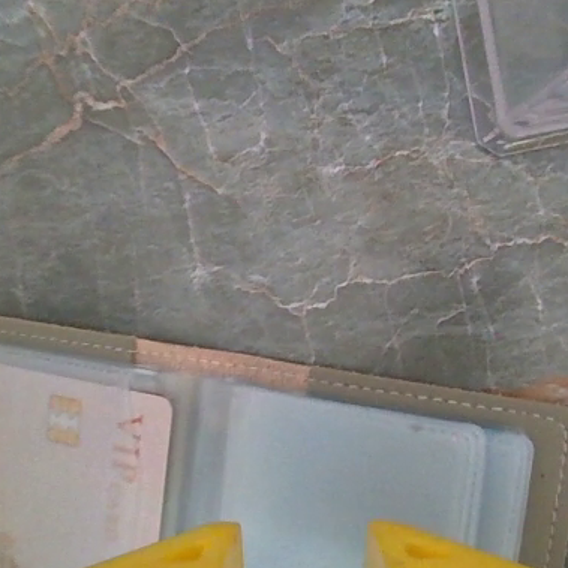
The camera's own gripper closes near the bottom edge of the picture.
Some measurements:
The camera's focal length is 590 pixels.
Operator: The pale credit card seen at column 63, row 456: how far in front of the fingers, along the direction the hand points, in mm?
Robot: Still 44 mm.
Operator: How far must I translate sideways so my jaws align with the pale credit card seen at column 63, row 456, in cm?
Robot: From here, 5.8 cm left.
